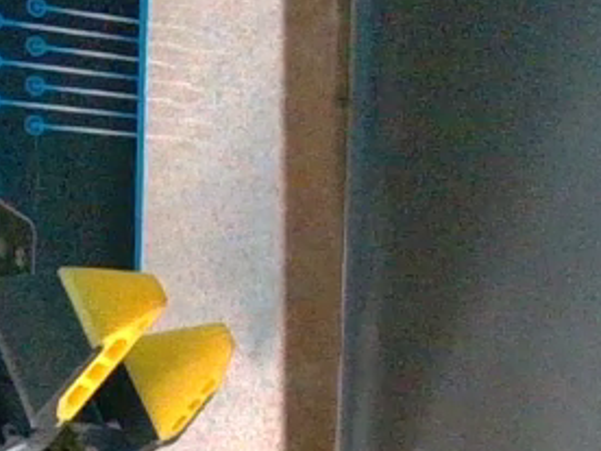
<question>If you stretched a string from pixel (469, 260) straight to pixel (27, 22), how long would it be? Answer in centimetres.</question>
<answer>About 64 centimetres</answer>
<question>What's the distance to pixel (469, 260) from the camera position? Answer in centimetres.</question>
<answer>About 30 centimetres</answer>
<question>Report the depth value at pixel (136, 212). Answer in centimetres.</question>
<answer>About 83 centimetres</answer>
